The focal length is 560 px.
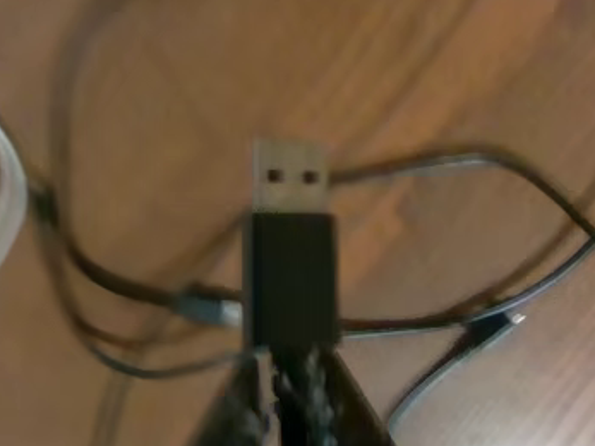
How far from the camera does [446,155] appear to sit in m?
0.28

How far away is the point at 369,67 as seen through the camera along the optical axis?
0.946 ft

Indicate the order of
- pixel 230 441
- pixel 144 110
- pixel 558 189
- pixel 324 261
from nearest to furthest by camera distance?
pixel 230 441, pixel 324 261, pixel 558 189, pixel 144 110

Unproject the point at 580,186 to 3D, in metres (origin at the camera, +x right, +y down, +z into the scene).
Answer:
(0.139, -0.018, 0.278)

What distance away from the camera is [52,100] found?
31.2 cm

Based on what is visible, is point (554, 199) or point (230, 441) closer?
point (230, 441)

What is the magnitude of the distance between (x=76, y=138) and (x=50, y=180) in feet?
0.10

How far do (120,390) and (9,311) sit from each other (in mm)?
82

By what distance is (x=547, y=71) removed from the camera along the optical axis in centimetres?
27.7

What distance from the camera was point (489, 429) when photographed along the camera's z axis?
0.29m

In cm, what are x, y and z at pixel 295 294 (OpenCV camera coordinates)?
(0.0, 1.1, 8.4)

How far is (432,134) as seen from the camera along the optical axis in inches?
11.24

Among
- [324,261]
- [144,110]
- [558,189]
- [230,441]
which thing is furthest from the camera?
[144,110]

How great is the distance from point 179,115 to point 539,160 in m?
0.19

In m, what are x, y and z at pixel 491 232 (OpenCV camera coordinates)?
(0.097, 0.005, 0.284)

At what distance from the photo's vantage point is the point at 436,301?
28.9cm

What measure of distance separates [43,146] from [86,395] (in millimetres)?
145

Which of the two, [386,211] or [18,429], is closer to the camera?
[386,211]

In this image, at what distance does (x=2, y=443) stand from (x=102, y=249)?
0.13 m

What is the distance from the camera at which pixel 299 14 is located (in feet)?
0.96

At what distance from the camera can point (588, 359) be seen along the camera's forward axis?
0.920ft

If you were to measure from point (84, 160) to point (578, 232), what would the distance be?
0.26m

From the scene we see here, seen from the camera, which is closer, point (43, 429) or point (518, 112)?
point (518, 112)
